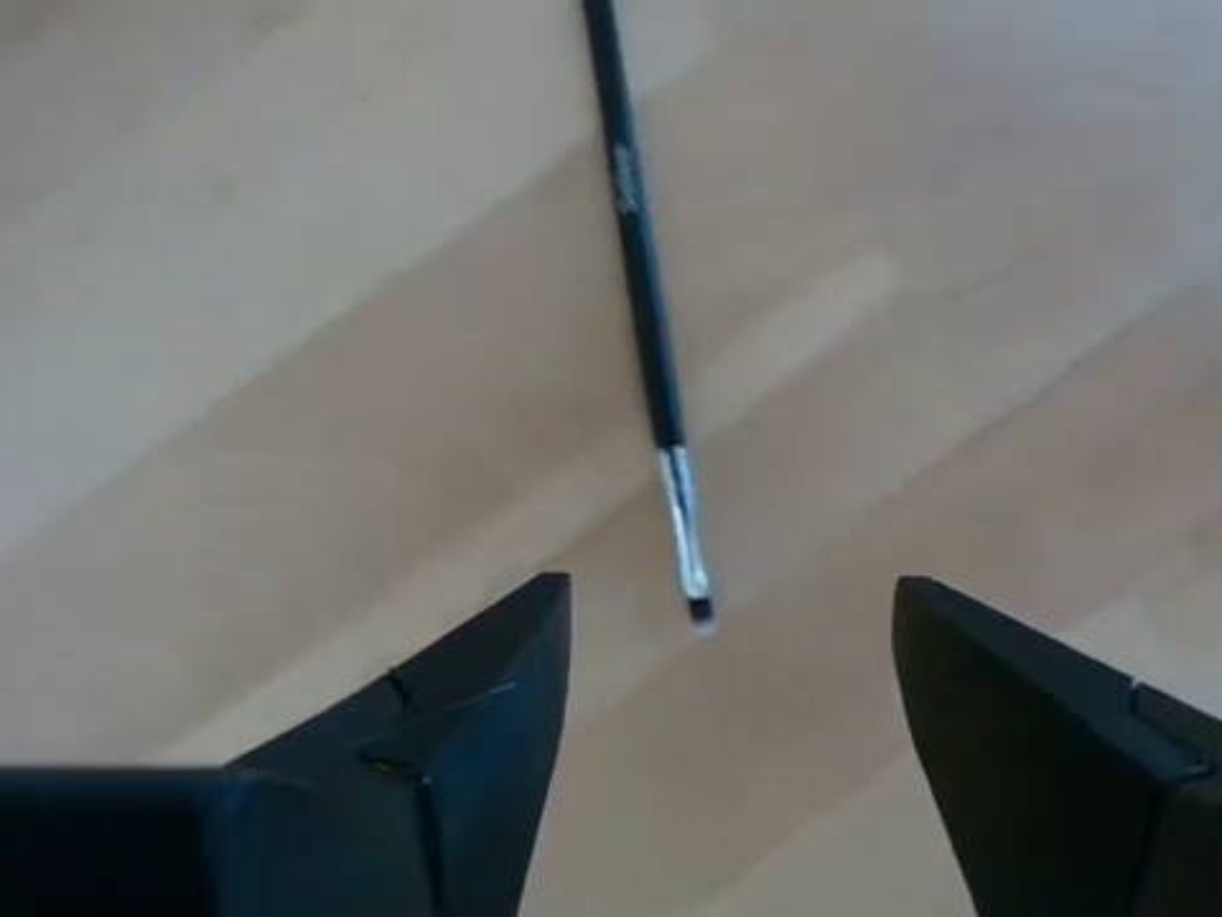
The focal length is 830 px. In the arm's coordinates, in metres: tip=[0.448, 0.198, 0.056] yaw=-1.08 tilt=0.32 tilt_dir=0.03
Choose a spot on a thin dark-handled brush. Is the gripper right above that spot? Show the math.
Thin dark-handled brush: at (645, 281)
Where the gripper would land: (666, 544)
Gap right in the picture ≈ -0.004 m
Gap up in the picture ≈ 0.051 m
Picture right, in the arm's axes = (cos(yaw), sin(yaw)) = (cos(-1.08), sin(-1.08)) = (0.471, -0.882)
Picture up, in the arm's axes = (-sin(yaw), cos(yaw)) = (0.882, 0.471)
Move = gap right * picture right + gap up * picture up = -0.004 * (0.471, -0.882) + 0.051 * (0.882, 0.471) = (0.043, 0.028) m
New position = tip + move = (0.448, 0.198) + (0.043, 0.028) = (0.491, 0.226) m
Distance to move = sqrt(0.043^2 + 0.028^2) = 0.051 m
Lined up (within 0.02 m)? 0.051 >= 0.02, so no
